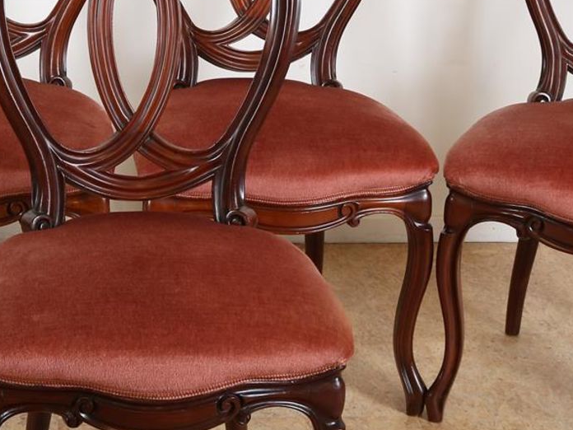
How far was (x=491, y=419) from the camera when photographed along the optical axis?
2.53 metres

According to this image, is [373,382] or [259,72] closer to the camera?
[259,72]

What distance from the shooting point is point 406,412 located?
99.4 inches

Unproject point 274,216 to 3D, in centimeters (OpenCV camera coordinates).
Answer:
(-2, 0, 223)

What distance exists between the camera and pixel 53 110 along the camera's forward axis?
7.46 feet

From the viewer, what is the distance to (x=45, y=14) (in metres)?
3.00

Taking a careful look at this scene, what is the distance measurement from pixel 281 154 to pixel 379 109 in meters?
0.35

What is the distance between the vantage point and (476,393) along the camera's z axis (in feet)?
8.61

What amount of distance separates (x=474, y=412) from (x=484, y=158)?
0.56 metres

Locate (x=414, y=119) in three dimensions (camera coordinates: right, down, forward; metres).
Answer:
(0.35, -0.26, 3.29)

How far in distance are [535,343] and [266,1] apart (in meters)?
1.04

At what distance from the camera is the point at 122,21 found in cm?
304

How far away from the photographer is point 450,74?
3253 mm

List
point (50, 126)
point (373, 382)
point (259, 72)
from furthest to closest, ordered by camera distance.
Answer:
point (373, 382) > point (50, 126) > point (259, 72)

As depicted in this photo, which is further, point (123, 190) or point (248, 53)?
point (248, 53)

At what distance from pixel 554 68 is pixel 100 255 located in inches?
53.5

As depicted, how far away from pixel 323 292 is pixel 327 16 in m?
0.99

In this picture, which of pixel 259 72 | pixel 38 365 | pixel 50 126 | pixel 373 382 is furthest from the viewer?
pixel 373 382

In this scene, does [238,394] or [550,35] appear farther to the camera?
[550,35]

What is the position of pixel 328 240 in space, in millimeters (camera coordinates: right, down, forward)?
(116, 74, 3348)

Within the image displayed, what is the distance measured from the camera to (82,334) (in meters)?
1.57

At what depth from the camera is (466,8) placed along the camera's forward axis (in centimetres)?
319

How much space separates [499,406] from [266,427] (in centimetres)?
52
